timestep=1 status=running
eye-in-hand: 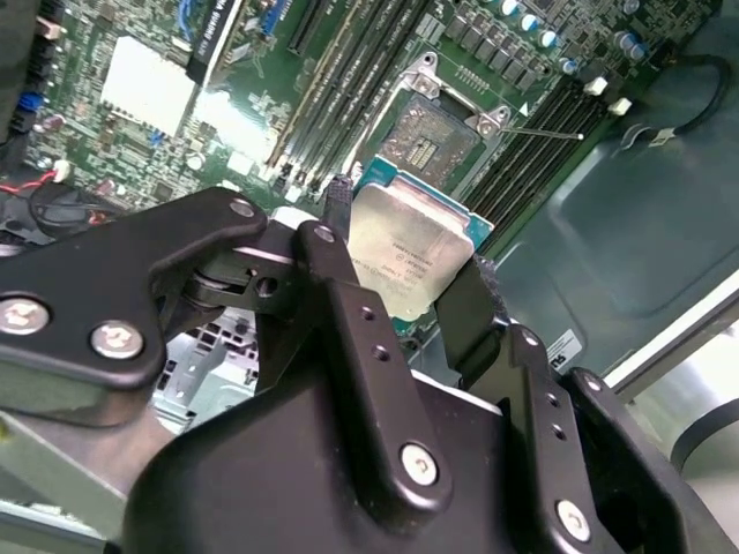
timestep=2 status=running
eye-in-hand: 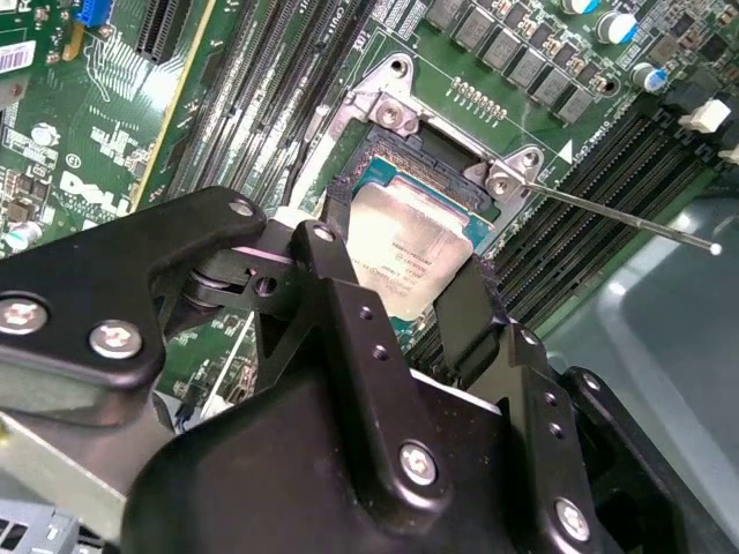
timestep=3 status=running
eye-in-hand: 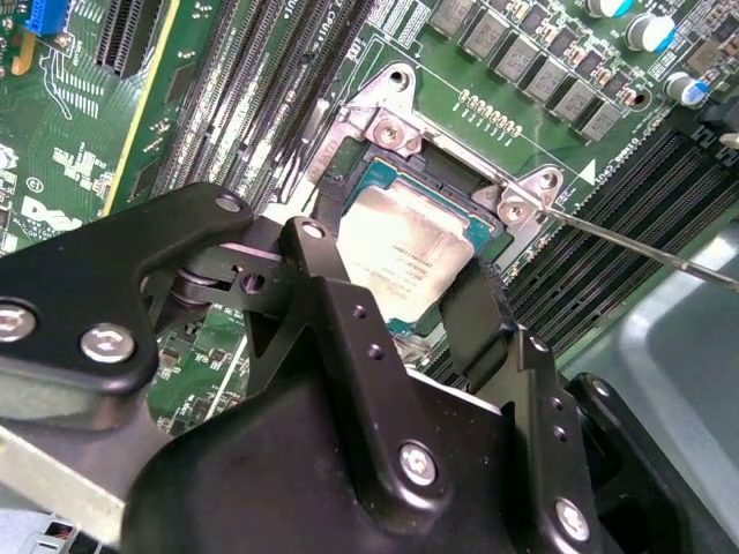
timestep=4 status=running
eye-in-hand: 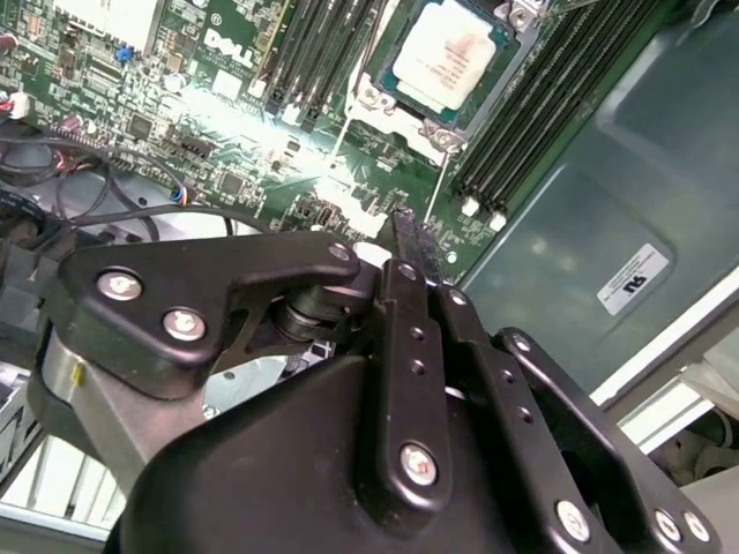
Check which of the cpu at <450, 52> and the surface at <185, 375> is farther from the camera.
cpu at <450, 52>
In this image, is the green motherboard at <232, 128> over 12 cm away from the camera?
Yes
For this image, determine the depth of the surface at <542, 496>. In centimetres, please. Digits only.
6.6
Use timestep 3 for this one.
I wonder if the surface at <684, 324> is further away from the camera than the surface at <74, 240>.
Yes
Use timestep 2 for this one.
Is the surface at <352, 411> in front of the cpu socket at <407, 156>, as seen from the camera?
Yes
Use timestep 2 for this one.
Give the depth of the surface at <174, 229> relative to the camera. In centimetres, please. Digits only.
8.8
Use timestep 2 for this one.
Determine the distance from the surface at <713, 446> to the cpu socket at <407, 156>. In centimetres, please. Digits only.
12.8
